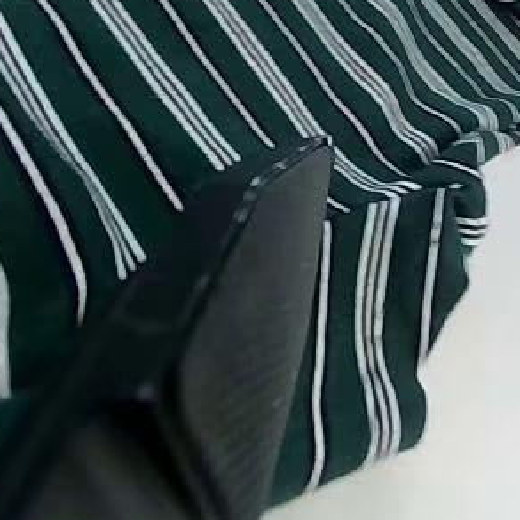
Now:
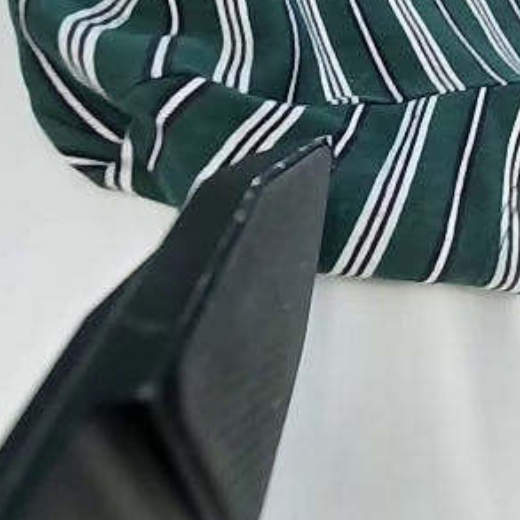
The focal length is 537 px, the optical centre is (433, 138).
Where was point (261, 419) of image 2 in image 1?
on the gripper
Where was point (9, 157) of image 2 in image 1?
out of view
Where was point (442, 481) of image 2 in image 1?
out of view
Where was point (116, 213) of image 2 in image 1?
out of view
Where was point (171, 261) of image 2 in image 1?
on the gripper
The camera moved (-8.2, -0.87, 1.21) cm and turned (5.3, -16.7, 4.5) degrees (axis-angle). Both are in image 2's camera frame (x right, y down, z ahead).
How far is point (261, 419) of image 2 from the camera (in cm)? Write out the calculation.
In image 1: it moves with the camera, so can't triangulate
Depth ≈ 7.0 cm
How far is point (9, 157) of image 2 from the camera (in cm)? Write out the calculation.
In image 1: out of view, so can't triangulate
Depth ≈ 14.4 cm
